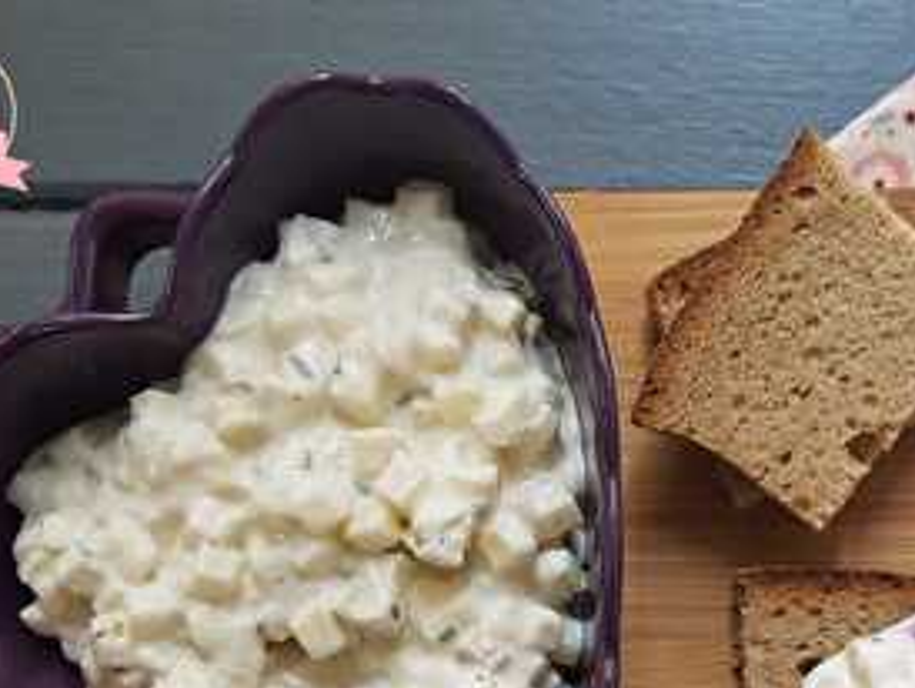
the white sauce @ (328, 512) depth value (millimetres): 509
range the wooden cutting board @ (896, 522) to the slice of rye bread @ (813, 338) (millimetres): 48
